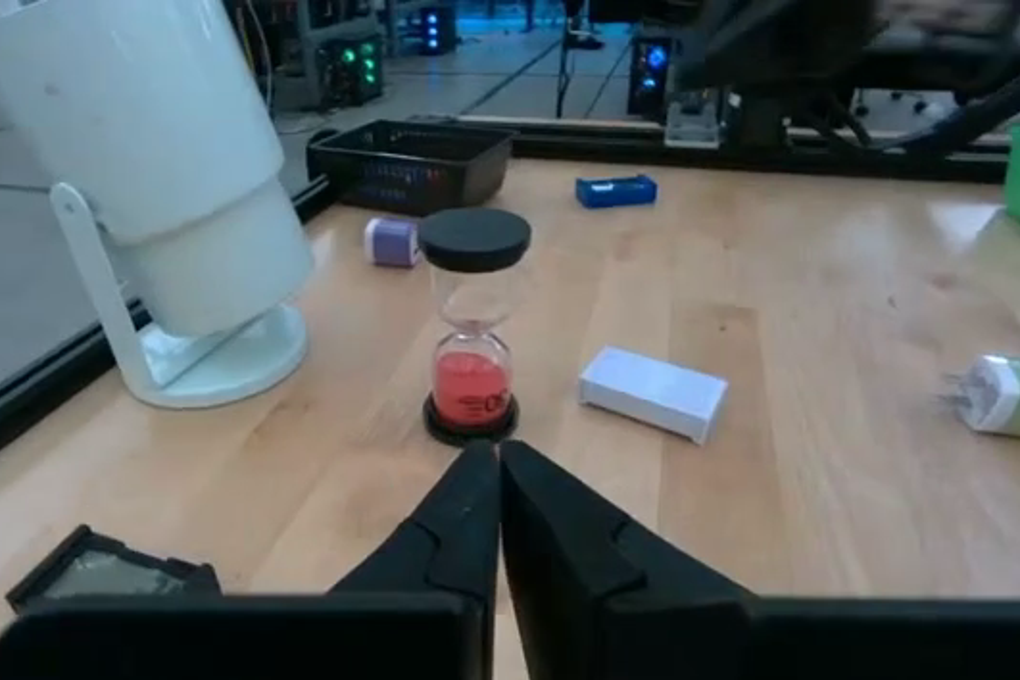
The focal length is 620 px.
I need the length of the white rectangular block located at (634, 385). I'd put the white rectangular block located at (634, 385) at 62mm.
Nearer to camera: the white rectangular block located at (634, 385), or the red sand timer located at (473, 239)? The closer one is the red sand timer.
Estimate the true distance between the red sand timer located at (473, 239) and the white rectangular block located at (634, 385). Just about 111mm.
